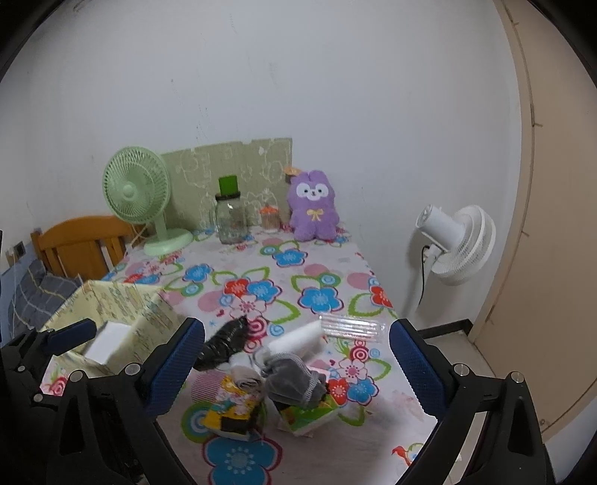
<question>What is the depth value of pixel (259, 326), in centimeters? A rough figure will do. Answer in a sentence.</question>
<answer>The estimated depth of pixel (259, 326) from the camera is 35 centimeters.</answer>
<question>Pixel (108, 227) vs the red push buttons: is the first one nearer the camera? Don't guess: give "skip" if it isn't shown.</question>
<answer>skip</answer>
<question>What's the range from the camera to pixel (378, 187), in centimeters? A rough figure will do. Answer in a sentence.</question>
<answer>The estimated depth of pixel (378, 187) from the camera is 72 centimeters.</answer>
<question>I wonder if the purple plush is further away from the camera than pixel (103, 299). Don't guess: give "skip" if it isn't shown.</question>
<answer>yes</answer>
<question>Locate the yellow cartoon packet with one point. Don't guess: give "skip" if it isn't shown.</question>
<answer>(231, 410)</answer>
